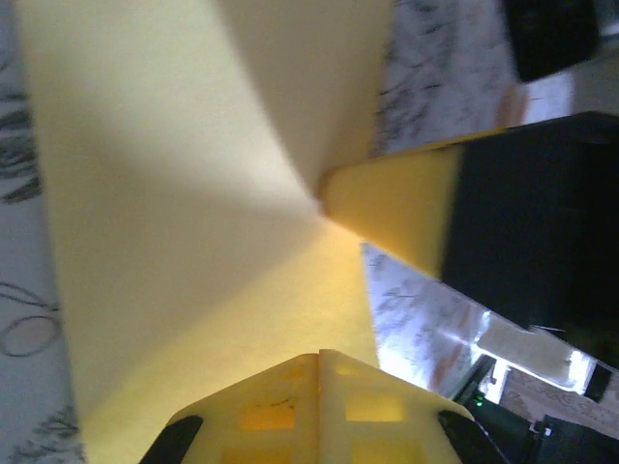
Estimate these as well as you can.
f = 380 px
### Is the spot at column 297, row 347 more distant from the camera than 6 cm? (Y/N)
Y

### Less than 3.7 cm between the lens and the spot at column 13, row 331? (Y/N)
N

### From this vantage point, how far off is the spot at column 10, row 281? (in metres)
0.063 m

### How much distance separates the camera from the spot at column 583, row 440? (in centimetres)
33.3 cm

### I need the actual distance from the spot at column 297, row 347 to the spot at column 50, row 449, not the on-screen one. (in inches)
3.0 in

